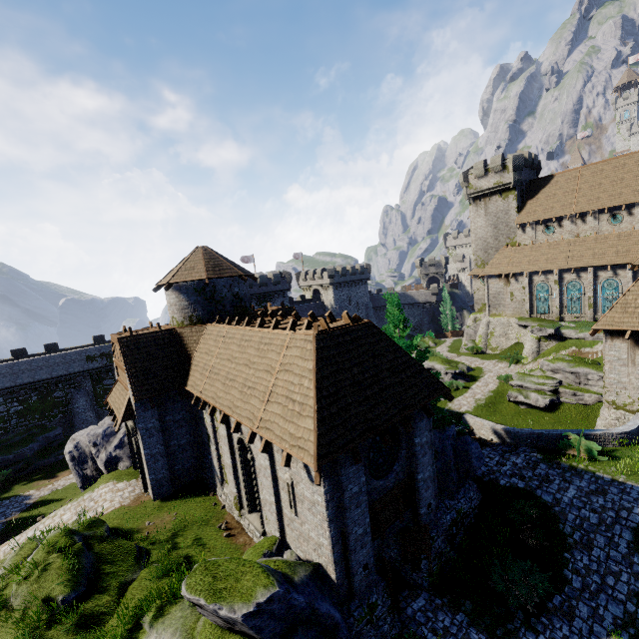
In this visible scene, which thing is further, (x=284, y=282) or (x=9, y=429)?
(x=284, y=282)

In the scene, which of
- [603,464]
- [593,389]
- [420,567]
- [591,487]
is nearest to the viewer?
[420,567]

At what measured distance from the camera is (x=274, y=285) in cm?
5081

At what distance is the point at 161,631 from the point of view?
9.53 metres

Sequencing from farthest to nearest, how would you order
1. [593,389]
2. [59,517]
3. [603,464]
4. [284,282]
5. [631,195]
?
1. [284,282]
2. [631,195]
3. [593,389]
4. [59,517]
5. [603,464]

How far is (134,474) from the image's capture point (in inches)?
825

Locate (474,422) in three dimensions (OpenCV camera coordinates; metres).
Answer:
(10.30, 6.86, 21.20)

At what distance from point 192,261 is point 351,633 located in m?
19.5

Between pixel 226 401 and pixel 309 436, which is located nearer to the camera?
pixel 309 436

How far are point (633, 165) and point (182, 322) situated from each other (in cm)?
4718

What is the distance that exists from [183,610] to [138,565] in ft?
14.9

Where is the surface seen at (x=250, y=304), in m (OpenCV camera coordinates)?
(-4.84, -1.08, 22.28)

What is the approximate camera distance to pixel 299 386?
1076 centimetres

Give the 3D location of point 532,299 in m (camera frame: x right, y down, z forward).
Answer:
(25.85, -2.48, 38.75)

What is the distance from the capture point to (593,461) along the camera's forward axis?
16594 mm

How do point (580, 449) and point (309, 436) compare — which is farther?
point (580, 449)

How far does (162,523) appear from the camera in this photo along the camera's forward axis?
15797mm

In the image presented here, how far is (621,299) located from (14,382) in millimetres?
54406

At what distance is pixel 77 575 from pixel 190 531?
4.34 m

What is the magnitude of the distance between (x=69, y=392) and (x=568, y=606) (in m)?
46.9

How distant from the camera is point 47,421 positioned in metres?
36.8

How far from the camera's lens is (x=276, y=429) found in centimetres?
1070

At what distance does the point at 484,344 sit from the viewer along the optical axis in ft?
140
